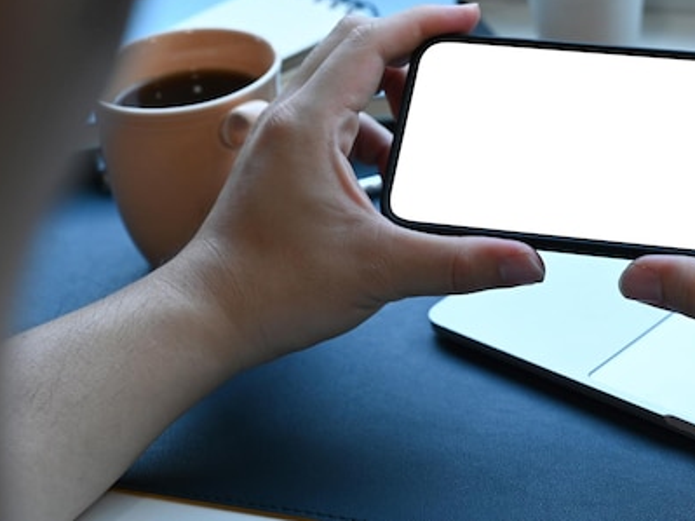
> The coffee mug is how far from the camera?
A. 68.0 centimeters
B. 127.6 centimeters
A
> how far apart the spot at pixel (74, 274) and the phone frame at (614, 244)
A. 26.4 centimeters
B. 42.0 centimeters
A
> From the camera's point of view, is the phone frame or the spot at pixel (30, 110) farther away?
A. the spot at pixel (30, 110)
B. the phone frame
B
